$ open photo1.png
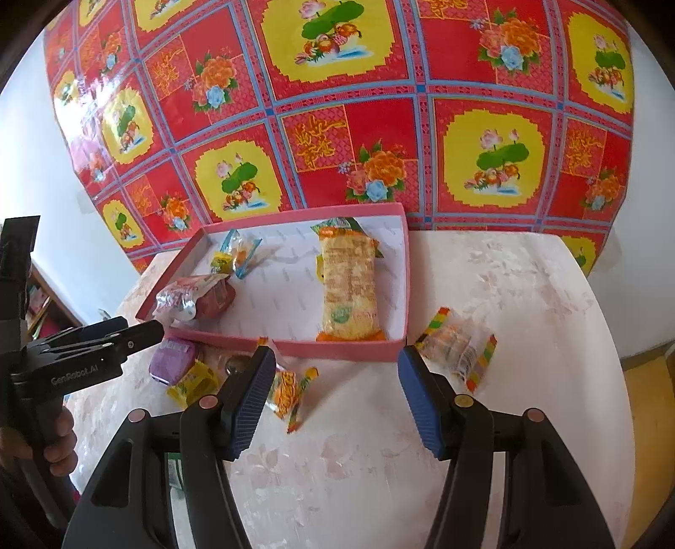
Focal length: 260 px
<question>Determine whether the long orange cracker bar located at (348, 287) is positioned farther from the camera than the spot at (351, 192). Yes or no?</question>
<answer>No.</answer>
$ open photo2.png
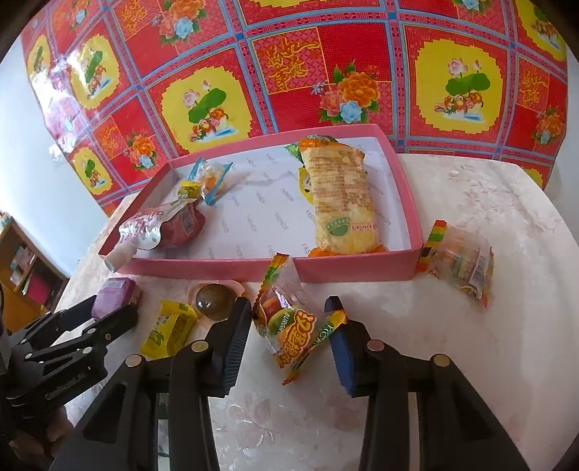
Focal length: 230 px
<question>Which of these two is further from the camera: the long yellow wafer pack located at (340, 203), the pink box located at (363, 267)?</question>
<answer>The long yellow wafer pack.</answer>
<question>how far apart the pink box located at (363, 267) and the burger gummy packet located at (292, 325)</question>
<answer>2.0 inches.</answer>
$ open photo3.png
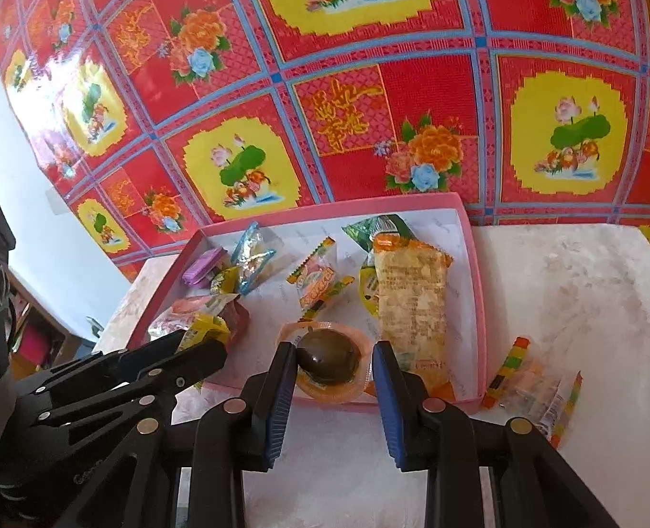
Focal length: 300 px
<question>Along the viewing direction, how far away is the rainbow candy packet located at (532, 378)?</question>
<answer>4.6 inches.</answer>
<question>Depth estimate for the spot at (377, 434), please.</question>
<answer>5.7 inches.</answer>
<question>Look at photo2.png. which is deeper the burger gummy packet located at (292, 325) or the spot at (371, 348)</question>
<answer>The burger gummy packet located at (292, 325).</answer>
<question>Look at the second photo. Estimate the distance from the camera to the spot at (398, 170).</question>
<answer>6.0 inches.</answer>
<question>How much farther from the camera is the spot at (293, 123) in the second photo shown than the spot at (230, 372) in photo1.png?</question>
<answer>1.9 inches.</answer>
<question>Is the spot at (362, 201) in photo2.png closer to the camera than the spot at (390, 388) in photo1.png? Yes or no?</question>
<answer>Yes.</answer>
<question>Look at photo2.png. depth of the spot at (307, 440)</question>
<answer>3.1 inches.</answer>
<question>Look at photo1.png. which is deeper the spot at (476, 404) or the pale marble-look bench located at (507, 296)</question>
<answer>The pale marble-look bench located at (507, 296).</answer>
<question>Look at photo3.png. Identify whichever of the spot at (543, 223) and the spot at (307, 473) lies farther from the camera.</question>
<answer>The spot at (543, 223).</answer>
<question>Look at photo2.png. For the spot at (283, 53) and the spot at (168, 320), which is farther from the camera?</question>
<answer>The spot at (283, 53).</answer>
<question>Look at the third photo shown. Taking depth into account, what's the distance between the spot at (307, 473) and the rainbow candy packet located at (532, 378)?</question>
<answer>5.4 inches.</answer>
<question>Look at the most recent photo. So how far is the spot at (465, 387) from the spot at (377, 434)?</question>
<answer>2.3 inches.</answer>
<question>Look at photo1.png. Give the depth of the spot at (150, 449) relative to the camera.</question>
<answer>1.9 inches.</answer>
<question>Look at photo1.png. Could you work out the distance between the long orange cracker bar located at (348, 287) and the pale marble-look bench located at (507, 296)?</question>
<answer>5.4 inches.</answer>
